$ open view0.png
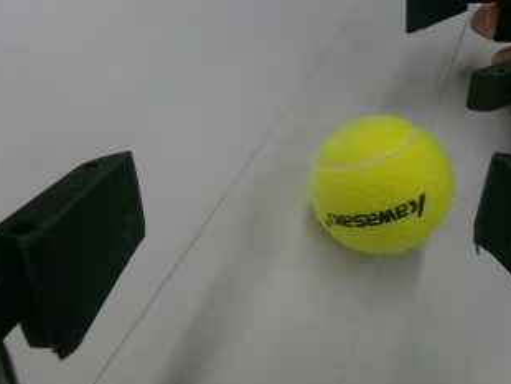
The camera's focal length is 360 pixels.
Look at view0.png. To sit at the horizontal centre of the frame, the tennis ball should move left.
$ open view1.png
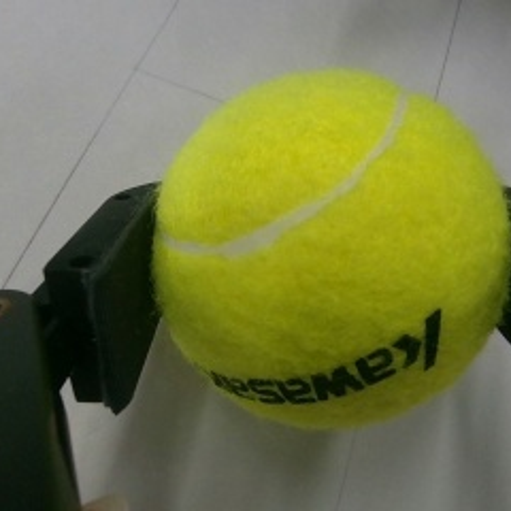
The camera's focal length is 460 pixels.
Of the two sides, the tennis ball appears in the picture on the right.
